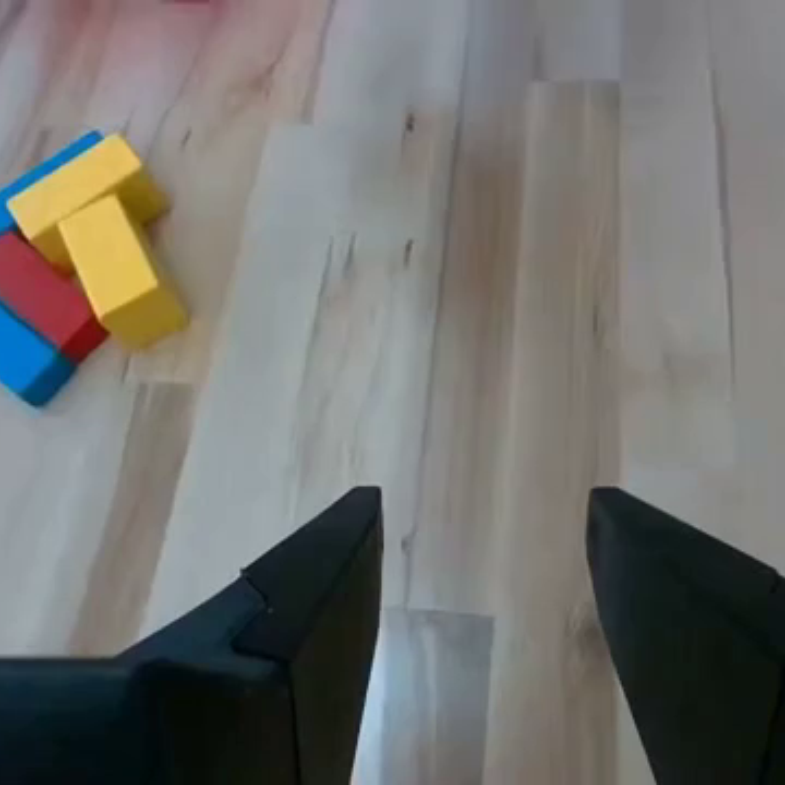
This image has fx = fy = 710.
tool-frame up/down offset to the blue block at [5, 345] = 1.1 inches down
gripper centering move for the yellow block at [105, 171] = 6.3 inches left; 1.7 inches up
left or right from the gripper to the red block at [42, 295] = Left
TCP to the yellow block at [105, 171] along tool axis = 9.7 inches
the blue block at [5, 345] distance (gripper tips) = 11.2 inches
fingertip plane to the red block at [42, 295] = 8.7 inches
